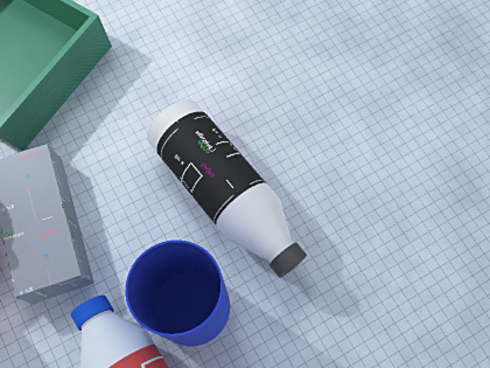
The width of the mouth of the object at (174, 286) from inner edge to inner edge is 6.2cm.
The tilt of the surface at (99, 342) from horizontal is 29°.
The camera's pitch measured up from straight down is 22°.
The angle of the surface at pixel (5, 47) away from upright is 90°.
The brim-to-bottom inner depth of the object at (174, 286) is 9.1cm.
